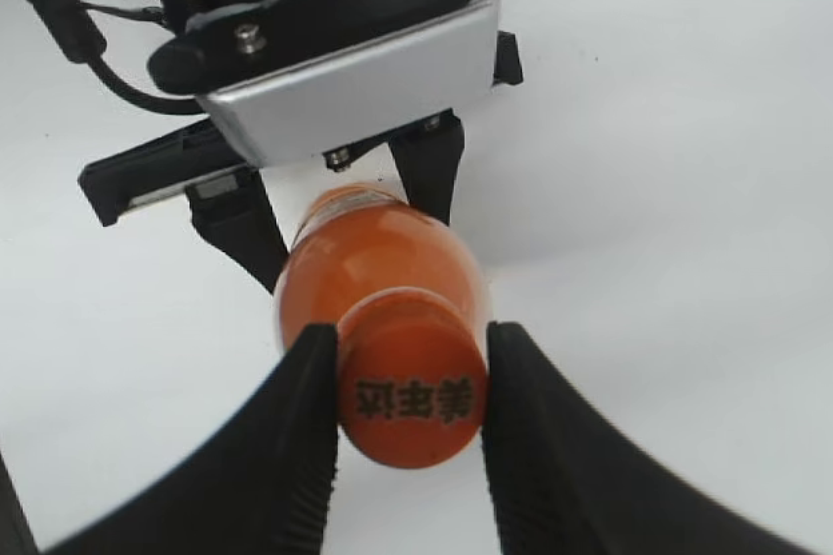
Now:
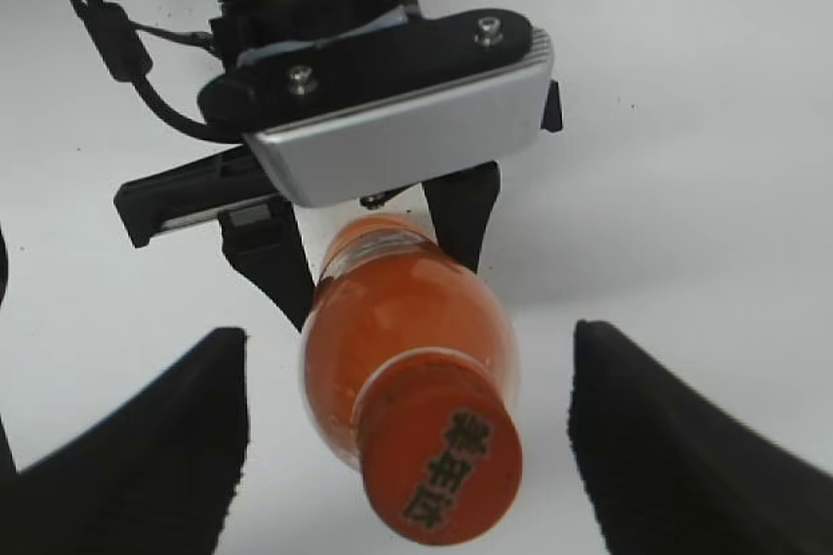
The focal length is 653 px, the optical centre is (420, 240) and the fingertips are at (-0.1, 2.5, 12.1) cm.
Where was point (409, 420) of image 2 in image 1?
[376, 351]
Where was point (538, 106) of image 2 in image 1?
[488, 51]
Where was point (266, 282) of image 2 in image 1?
[240, 253]
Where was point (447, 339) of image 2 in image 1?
[415, 280]
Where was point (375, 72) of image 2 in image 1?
[320, 26]
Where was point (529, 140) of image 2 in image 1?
[487, 92]
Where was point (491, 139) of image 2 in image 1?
[444, 84]
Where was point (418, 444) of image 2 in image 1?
[386, 373]
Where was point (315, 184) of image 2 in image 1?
[273, 141]
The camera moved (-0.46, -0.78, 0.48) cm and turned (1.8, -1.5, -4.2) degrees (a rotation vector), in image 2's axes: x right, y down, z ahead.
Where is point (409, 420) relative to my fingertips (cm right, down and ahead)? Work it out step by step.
Match in image 1: (376, 351)
Lens distortion: small
With the camera's turn undone = (376, 351) rotated by (-1.8, 1.5, 4.2) degrees = (384, 369)
Disparity in y = 369 - 420 = -51 px
Pixels from centre = 369 - 240 = 129 px
Depth = (focal length * move down - pixels from centre * move ahead) / disparity = (653 * (-0.78) - 129 * 0.48) / (-51) = (-509.34 - 61.92) / (-51) = -571.26 / (-51) = 11.2 cm
Right of the camera = (x - centre x) * depth / focal length = (409 - 420) * 11.2 / 653 = -0.2 cm
Down from the camera = (y - centre y) * depth / focal length = (420 - 240) * 11.2 / 653 = 3.1 cm
Offset = (right, down, depth) - fingertips = (-0.2, 3.1, 11.2) - (-0.1, 2.5, 12.1) = (-0.1, 0.6, -0.9) cm
Would closing now pinch that exact spot? yes
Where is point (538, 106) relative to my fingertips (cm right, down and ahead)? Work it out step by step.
Match in image 1: (488, 51)
Lens distortion: small
With the camera's turn undone = (488, 51) rotated by (-1.8, 1.5, 4.2) degrees = (518, 78)
Disparity in y = 78 - 106 = -28 px
Pixels from centre = 78 - 240 = -162 px
Depth = (focal length * move down - pixels from centre * move ahead) / disparity = (653 * (-0.78) - (-162) * 0.48) / (-28) = (-509.34 - (-77.76)) / (-28) = -431.58 / (-28) = 15.4 cm
Right of the camera = (x - centre x) * depth / focal length = (538 - 420) * 15.4 / 653 = 2.8 cm
Down from the camera = (y - centre y) * depth / focal length = (106 - 240) * 15.4 / 653 = -3.2 cm
Offset = (right, down, depth) - fingertips = (2.8, -3.2, 15.4) - (-0.1, 2.5, 12.1) = (2.9, -5.7, 3.3) cm
Would closing now pinch that exact spot? no
